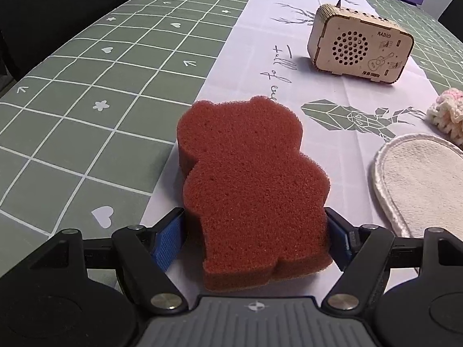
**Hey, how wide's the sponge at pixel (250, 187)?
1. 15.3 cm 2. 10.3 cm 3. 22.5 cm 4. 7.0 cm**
4

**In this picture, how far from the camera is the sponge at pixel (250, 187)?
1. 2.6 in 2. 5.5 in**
2

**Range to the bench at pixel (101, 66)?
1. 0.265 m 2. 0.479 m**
1

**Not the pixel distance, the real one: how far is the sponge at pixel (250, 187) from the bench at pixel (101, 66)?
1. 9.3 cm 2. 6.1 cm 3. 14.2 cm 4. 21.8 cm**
4

